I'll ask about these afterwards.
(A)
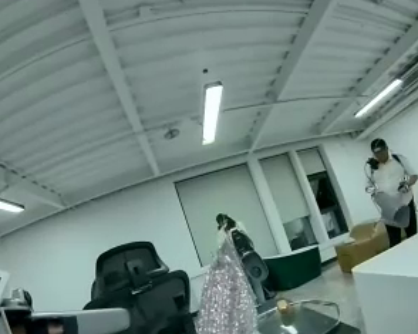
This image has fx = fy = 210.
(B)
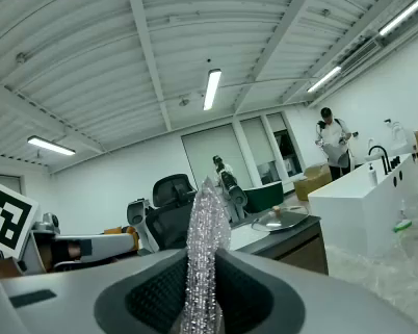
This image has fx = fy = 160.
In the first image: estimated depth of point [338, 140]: 15.4 ft
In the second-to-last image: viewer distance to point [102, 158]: 10.6 ft
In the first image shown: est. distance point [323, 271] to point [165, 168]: 11.3 ft
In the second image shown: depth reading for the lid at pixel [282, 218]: 2.4 ft
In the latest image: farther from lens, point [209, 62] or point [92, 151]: Point [92, 151]
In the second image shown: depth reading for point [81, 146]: 10.4 ft
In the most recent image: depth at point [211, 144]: 14.3 ft
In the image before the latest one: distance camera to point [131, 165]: 12.3 ft
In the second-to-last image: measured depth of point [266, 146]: 15.0 ft
